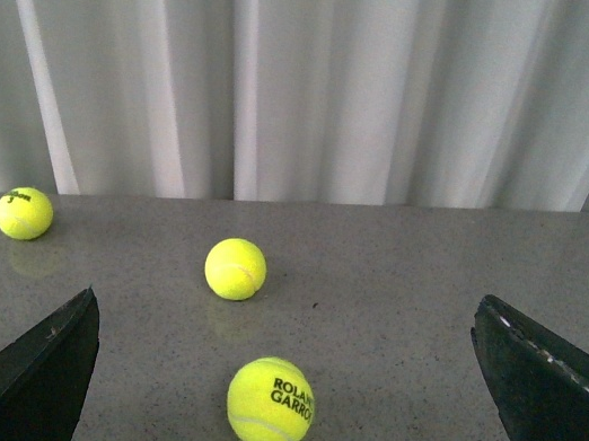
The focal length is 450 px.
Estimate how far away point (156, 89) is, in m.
0.607
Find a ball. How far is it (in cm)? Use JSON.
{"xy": [270, 398], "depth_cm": 32.7}
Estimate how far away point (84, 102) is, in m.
0.636
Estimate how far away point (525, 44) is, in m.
0.554
